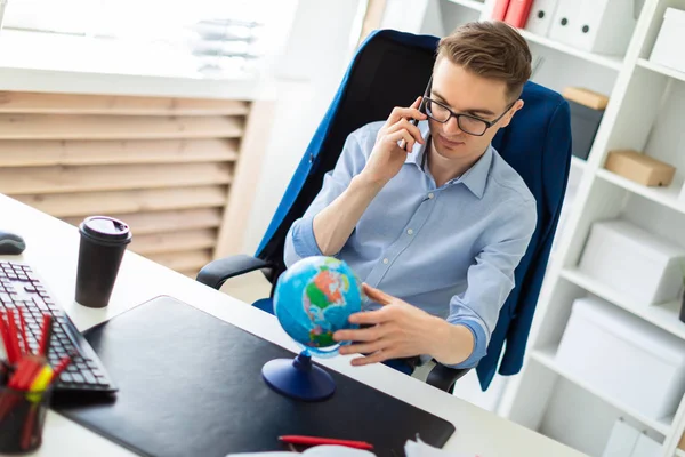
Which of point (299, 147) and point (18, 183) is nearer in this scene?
point (18, 183)

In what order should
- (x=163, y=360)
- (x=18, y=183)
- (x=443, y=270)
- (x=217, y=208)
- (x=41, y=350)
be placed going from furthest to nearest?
(x=217, y=208) → (x=18, y=183) → (x=443, y=270) → (x=163, y=360) → (x=41, y=350)

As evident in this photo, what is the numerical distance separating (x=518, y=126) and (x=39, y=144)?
146 cm

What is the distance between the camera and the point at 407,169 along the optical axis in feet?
6.52

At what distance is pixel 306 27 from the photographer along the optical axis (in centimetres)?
327

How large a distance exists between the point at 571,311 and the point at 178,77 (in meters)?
1.53

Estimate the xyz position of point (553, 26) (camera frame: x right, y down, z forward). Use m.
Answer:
(0.68, -0.66, 2.95)

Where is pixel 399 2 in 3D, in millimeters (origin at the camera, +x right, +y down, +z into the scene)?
(210, -839, 3373)

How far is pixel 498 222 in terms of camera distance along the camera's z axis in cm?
188

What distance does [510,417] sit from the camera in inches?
125

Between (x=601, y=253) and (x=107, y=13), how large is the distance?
1.72 metres

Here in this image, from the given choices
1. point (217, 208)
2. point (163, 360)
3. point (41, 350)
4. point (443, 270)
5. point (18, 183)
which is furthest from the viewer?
point (217, 208)

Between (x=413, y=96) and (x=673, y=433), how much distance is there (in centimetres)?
141

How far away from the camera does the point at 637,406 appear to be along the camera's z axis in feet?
9.28

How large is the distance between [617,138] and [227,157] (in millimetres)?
1303

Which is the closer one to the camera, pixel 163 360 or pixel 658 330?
pixel 163 360

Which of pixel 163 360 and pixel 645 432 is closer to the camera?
pixel 163 360

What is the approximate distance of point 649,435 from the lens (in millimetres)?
3020

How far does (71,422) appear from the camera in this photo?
1.18 m

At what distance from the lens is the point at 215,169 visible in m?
3.20

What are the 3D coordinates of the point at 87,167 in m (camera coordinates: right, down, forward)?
(-0.80, -0.19, 2.84)

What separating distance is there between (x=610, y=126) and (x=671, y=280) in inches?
20.4

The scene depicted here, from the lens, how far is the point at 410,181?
1.97 meters
